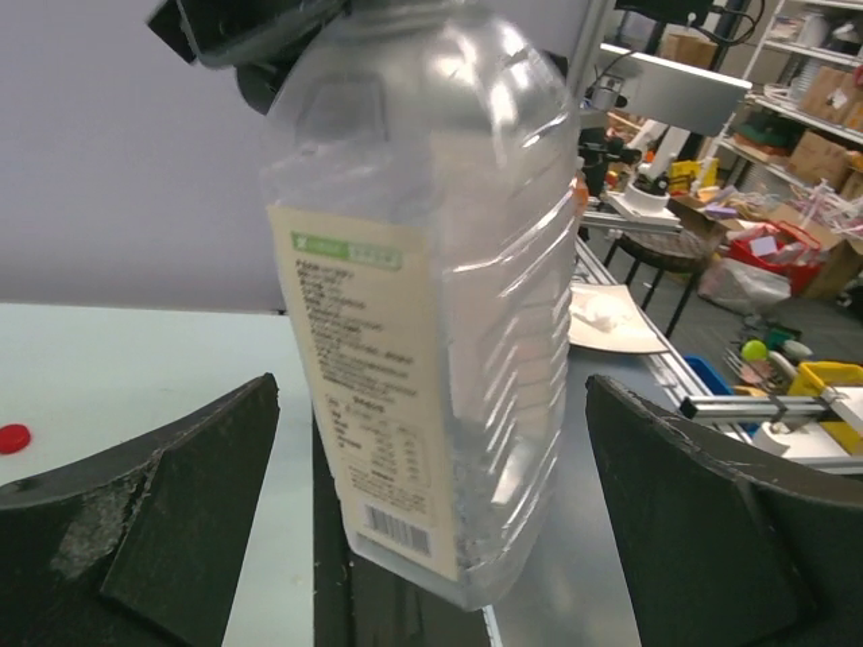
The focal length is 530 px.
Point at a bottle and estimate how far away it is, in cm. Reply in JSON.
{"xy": [418, 298], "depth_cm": 13.2}
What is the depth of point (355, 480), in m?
0.190
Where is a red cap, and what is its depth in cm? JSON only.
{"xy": [11, 436], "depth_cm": 52.9}
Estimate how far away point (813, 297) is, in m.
3.550
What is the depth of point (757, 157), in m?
4.006
